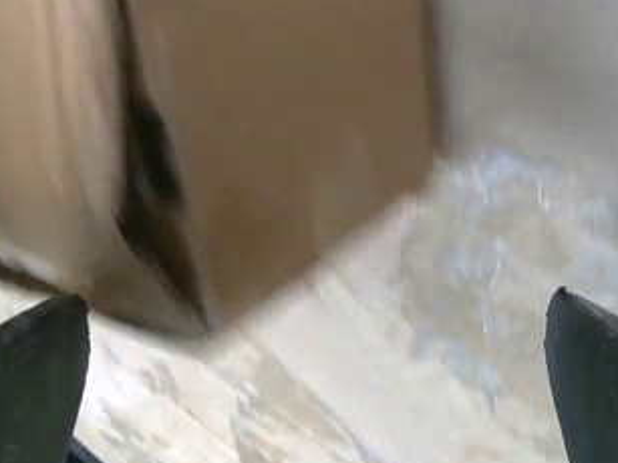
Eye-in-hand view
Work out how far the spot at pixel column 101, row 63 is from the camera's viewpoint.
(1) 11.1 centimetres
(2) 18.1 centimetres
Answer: 1
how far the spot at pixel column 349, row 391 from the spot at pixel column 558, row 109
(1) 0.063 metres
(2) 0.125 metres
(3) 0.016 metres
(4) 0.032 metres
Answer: 2
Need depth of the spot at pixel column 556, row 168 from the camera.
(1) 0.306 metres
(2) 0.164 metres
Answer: 2
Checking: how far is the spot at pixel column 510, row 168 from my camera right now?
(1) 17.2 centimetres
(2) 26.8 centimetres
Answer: 1
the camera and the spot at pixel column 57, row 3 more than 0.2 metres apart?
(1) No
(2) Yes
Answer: 1
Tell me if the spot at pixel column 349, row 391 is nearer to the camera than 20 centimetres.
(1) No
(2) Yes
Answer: 1
